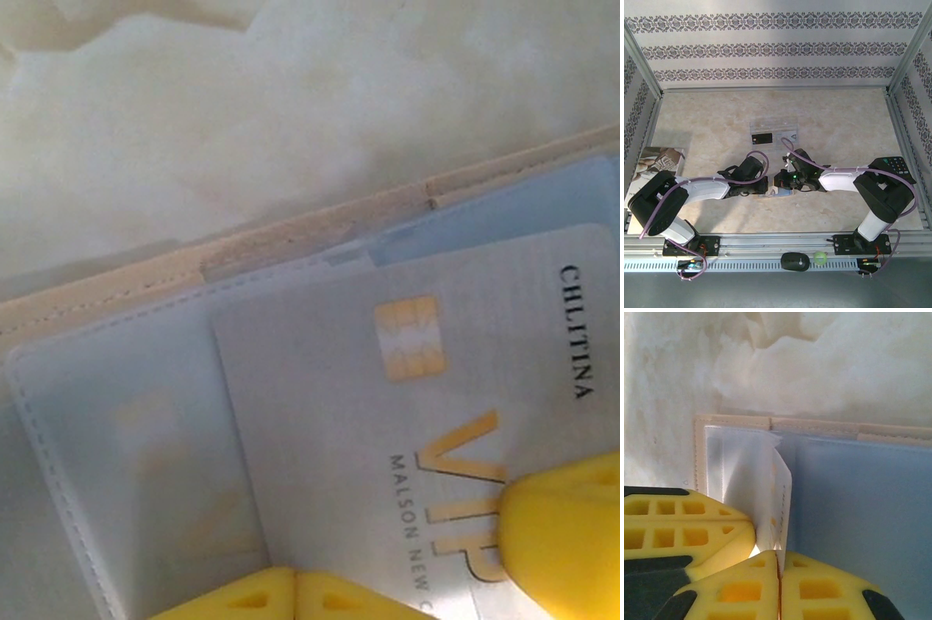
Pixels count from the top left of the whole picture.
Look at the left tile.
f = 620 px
For the pale grey card at [425, 389], give the up-or-down offset from the gripper's boresight in the wrist image.
A: up 33 mm
B: down 33 mm
A
quick check: the pale grey card at [425, 389] left or right of the tool tip
A: right
B: left
A
What is the remaining forward travel for the fingers to reach the pale grey card at [425, 389]?
8 mm
